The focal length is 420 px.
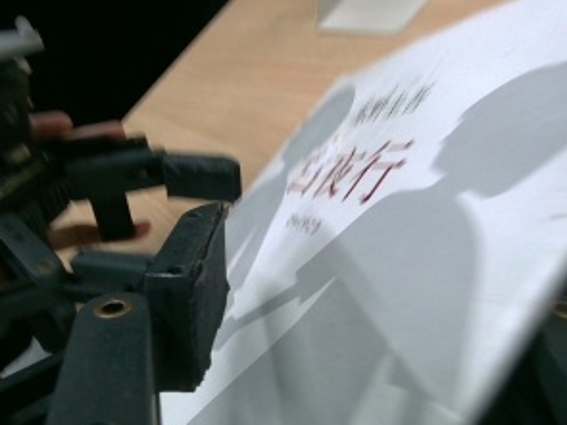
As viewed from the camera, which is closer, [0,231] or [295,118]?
[0,231]

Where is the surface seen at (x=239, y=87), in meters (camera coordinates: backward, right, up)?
(-0.351, -0.037, 0.106)

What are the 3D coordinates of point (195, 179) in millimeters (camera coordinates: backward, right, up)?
(-204, -43, 16)

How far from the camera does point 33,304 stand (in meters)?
0.140

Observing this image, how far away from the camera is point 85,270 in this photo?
0.454 feet

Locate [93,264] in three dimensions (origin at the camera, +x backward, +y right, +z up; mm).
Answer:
(-137, -63, -17)

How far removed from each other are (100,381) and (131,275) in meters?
0.087

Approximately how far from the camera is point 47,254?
5.75 inches

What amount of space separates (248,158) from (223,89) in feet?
0.388

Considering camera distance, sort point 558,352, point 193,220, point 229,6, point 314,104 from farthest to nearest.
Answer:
point 229,6 > point 314,104 > point 193,220 > point 558,352

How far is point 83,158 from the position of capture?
205 millimetres

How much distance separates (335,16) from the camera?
0.318 meters

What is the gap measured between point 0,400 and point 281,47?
33.4cm

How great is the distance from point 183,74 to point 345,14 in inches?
8.38

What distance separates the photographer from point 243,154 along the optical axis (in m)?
0.286

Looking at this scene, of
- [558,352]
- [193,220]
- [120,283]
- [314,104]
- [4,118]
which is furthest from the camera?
[314,104]

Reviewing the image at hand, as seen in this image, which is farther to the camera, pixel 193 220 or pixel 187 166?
pixel 187 166

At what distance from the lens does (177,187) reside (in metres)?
0.208

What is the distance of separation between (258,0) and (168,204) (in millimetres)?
271

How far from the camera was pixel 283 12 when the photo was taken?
0.390 metres

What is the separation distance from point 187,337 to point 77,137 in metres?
0.176

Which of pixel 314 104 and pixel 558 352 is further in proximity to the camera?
pixel 314 104

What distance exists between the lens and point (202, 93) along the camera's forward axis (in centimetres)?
39.2
